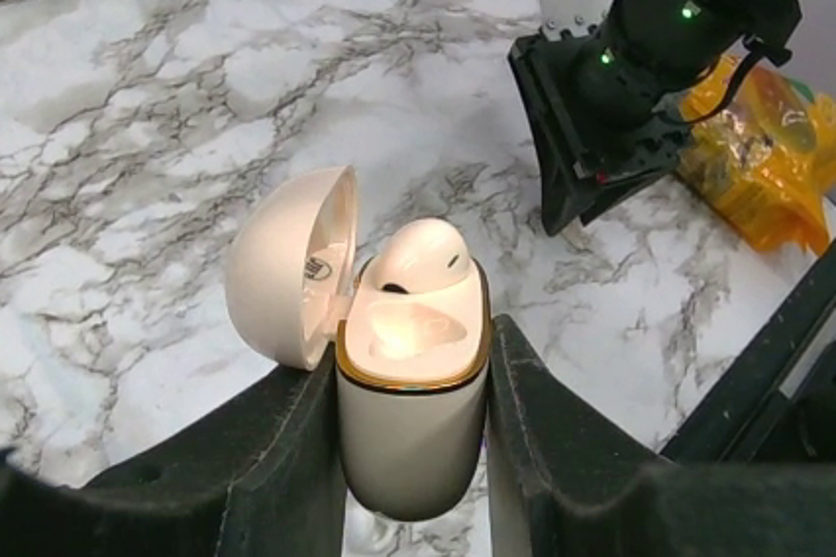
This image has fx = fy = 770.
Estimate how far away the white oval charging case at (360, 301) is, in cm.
11.3
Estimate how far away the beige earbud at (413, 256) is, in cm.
12.7
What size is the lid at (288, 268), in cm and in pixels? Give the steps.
Actual size ≈ 2.9 cm
Opposite edges: (274, 360), (303, 174)
Size in the image = sqrt((303 - 274)^2 + (360 - 174)^2) = 188 px
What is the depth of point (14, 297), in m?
0.347
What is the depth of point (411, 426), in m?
0.106
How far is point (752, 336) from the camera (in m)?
0.536
